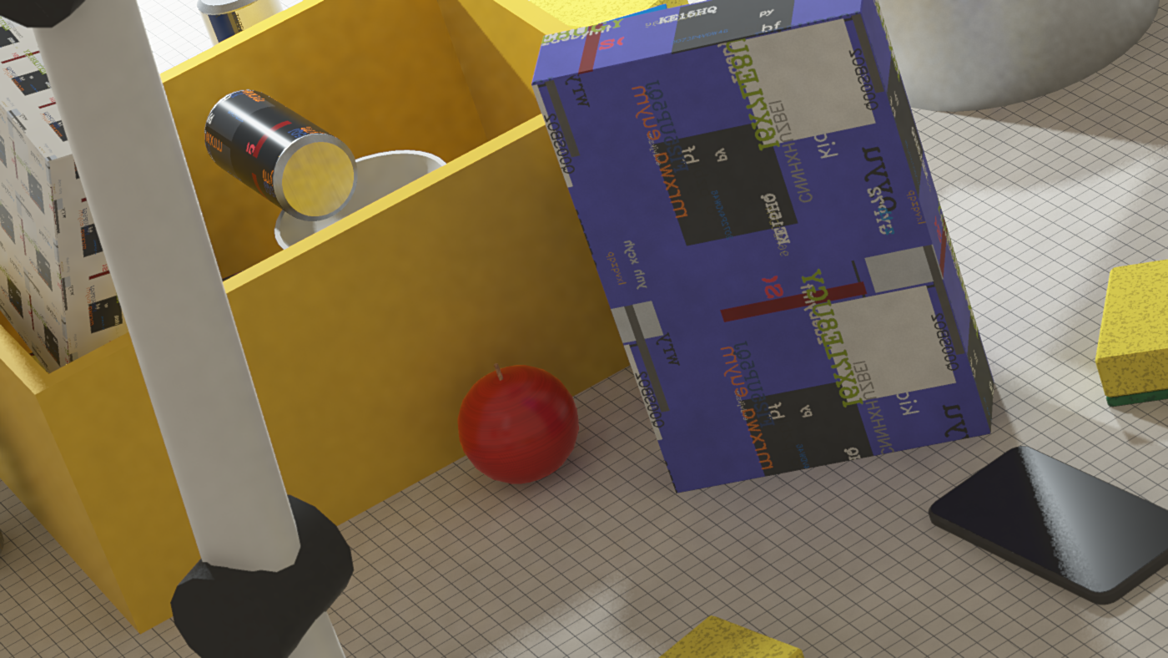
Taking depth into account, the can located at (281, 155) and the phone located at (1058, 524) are 0.54 m apart.
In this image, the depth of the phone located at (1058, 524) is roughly 2.31 m.
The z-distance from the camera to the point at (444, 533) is 2.50 m.
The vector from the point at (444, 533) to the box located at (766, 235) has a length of 0.28 m.
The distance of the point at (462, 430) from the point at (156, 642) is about 0.21 m.
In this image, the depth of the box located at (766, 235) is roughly 2.36 m.
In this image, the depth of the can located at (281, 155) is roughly 2.56 m.
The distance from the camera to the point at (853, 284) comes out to 2.38 m.
